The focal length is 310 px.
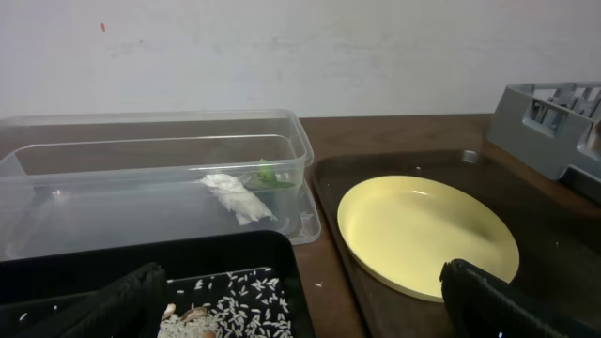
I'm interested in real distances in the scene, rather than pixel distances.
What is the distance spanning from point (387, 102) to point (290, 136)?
35.2 centimetres

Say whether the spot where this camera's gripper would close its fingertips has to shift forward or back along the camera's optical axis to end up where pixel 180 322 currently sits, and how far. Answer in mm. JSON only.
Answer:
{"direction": "forward", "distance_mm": 148}

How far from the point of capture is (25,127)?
12.83 inches

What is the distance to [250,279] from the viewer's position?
28.1 cm

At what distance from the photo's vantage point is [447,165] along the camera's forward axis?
18.82 inches

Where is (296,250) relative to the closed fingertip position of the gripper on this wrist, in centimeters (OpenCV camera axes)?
(-0.6, 5.0, 22.3)

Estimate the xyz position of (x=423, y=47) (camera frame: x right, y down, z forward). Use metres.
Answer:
(0.235, -0.237, 0.590)

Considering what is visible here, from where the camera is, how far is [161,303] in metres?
0.094

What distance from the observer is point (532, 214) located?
386mm

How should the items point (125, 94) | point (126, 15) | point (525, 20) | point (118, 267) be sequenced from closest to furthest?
point (118, 267), point (126, 15), point (125, 94), point (525, 20)

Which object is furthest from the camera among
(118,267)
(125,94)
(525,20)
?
(525,20)

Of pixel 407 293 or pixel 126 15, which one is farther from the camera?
pixel 126 15

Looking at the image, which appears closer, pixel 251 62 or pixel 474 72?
pixel 251 62

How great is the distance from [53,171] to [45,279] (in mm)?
160

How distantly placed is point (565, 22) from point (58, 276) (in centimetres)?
90.9

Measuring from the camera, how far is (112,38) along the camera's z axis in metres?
0.489

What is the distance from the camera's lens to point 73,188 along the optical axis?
0.244 meters

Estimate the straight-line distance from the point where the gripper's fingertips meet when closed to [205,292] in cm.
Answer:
20.6

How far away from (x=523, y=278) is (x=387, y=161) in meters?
0.225

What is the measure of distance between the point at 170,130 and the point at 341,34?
35.5 cm

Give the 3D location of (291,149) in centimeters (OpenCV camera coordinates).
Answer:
(-1.3, -2.3, 35.6)

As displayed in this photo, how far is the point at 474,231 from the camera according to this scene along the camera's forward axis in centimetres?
34.7

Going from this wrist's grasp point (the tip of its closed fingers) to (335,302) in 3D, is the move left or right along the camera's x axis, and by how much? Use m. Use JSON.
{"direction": "right", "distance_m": 0.030}

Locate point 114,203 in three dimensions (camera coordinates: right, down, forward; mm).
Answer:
(-178, 32, 286)

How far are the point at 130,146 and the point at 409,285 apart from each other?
1.131 feet

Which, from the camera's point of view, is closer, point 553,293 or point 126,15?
point 553,293

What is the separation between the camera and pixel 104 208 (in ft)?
0.971
